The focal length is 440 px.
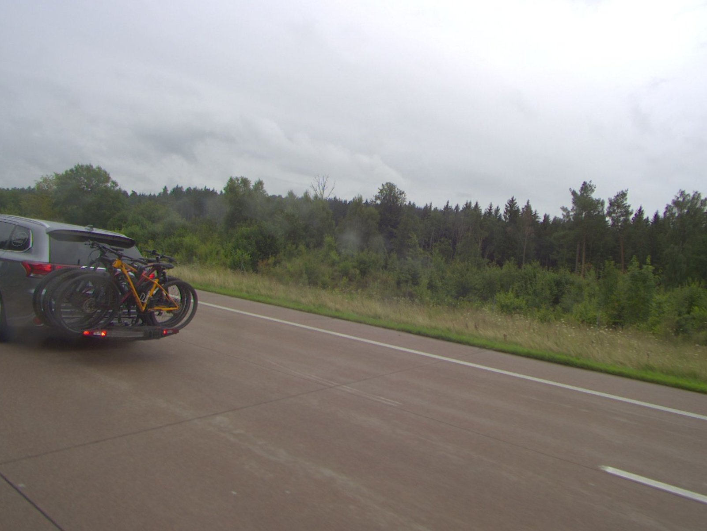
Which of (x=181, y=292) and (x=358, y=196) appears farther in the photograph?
(x=358, y=196)

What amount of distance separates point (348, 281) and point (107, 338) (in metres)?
32.1

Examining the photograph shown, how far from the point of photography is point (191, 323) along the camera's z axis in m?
4.85

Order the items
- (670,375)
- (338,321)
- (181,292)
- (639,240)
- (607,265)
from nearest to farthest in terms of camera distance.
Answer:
(181,292), (670,375), (338,321), (607,265), (639,240)

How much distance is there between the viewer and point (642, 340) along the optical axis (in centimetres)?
1747

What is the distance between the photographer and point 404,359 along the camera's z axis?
8294 millimetres

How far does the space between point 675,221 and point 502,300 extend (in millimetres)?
49410

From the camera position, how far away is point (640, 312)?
87.9 feet

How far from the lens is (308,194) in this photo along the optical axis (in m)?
77.5

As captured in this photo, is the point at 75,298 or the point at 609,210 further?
the point at 609,210

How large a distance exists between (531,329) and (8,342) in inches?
657

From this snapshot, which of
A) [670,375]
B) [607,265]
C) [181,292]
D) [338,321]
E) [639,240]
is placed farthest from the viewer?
[639,240]

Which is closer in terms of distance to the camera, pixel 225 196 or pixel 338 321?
pixel 338 321

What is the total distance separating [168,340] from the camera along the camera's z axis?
4.78 m

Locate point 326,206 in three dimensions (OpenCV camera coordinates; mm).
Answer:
(-4664, -9947, 77325)

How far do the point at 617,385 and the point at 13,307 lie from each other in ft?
32.7

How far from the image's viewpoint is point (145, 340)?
16.7 feet

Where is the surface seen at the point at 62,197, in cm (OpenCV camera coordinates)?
(-4878, -1103, 7751)

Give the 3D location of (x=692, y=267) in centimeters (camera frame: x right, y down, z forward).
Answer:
(5178, 34, 6318)

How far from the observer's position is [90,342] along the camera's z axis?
187 inches

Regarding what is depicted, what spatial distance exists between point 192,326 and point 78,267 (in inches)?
53.0

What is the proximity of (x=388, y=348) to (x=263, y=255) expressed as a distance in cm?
3495

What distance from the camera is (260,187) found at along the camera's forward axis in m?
74.9
